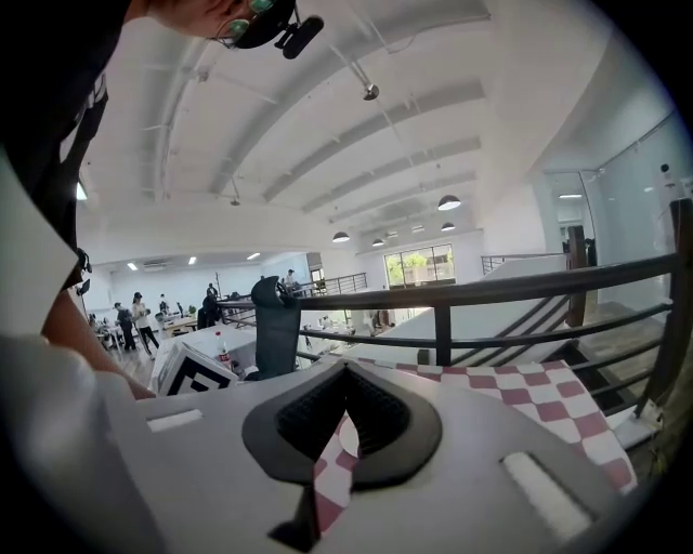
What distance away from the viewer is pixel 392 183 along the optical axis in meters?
3.928

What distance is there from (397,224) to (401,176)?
204.7 cm

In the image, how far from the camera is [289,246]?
4.410 metres

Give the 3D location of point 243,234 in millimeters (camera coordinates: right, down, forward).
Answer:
(-2597, -1140, 3592)

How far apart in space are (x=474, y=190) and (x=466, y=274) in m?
2.610

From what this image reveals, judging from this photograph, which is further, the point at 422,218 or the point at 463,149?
the point at 422,218

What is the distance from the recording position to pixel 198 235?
288.8 cm

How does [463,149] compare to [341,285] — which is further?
[341,285]

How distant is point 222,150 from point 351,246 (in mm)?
4400

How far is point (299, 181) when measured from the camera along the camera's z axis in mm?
3456

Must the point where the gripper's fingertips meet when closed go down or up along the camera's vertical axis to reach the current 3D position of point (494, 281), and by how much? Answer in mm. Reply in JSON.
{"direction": "up", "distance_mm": 46}

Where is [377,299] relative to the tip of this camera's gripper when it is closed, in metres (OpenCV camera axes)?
(0.134, 0.029, 0.573)

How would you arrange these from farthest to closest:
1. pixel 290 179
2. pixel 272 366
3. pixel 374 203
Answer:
pixel 374 203 → pixel 290 179 → pixel 272 366

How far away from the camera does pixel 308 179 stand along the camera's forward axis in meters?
3.452

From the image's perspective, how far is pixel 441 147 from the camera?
2.729 metres

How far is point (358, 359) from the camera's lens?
681mm

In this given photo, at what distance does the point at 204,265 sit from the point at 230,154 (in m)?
3.342

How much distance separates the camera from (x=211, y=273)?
403.6cm

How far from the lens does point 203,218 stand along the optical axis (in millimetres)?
2923

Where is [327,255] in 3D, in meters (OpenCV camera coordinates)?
(-0.629, -0.764, 5.129)

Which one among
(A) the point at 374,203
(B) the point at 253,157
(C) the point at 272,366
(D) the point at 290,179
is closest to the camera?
(C) the point at 272,366

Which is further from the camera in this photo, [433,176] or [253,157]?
[433,176]

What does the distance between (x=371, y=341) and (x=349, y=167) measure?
12.685ft

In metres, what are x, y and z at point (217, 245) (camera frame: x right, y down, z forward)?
(-3.034, -0.814, 3.175)

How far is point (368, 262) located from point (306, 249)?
2.161m

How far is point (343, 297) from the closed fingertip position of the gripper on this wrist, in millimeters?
676

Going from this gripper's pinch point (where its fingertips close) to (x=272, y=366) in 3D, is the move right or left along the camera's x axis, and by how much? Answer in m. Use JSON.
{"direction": "left", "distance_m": 0.423}
